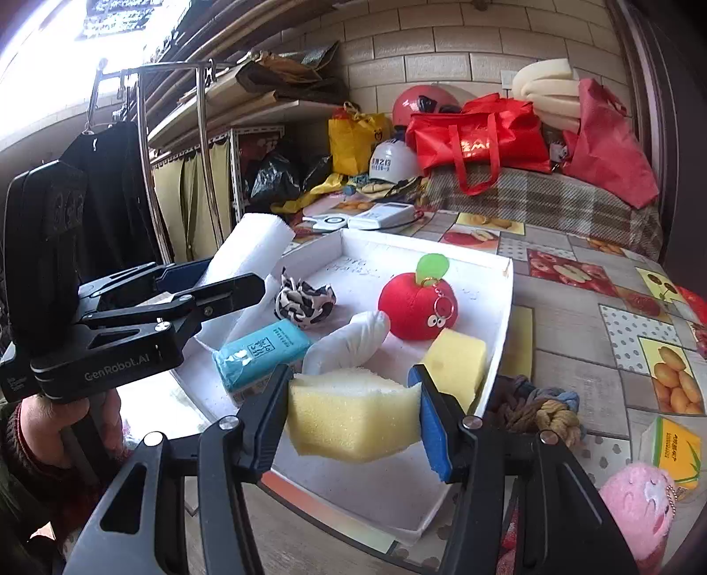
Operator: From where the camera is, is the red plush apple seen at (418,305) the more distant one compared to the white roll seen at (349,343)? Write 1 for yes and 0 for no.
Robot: 1
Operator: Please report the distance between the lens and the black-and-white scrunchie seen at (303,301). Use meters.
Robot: 0.25 m
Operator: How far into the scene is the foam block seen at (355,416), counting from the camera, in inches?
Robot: 3 in
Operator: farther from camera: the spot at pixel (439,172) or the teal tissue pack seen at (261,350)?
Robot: the spot at pixel (439,172)
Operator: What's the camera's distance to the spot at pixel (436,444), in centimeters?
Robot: 7 cm
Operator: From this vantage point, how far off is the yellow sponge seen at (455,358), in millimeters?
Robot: 171 mm
